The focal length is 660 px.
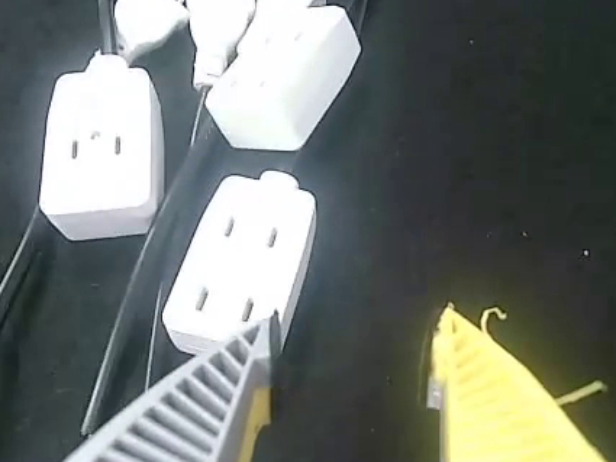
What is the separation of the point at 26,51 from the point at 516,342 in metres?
0.19

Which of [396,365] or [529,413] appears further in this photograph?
[396,365]

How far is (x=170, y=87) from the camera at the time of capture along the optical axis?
0.23m

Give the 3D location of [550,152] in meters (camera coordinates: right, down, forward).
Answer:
(0.080, -0.026, 0.214)

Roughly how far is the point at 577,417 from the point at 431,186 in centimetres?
8.0

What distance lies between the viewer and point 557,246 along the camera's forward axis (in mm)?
196

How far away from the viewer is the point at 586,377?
17.7 centimetres

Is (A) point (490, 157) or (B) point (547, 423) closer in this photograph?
(B) point (547, 423)

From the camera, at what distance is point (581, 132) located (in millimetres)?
218

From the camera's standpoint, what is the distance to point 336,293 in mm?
189

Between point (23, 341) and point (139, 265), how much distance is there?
0.04 metres

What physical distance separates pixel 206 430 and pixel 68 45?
0.582ft

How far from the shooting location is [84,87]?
0.20 meters

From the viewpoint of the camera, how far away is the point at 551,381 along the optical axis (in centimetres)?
17.6

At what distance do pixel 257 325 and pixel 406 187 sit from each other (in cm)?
9.4

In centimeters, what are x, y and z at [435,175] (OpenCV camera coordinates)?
(4.1, -1.8, 21.0)

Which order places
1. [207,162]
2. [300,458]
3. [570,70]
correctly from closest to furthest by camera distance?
[300,458], [207,162], [570,70]

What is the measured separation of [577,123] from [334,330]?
11.2 centimetres

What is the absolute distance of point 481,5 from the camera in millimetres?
249

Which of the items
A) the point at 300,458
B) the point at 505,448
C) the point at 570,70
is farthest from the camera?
the point at 570,70

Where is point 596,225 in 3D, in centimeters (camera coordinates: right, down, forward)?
(8.9, -0.2, 20.0)

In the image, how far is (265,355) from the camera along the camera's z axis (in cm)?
12.0

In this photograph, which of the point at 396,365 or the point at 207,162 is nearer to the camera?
the point at 396,365
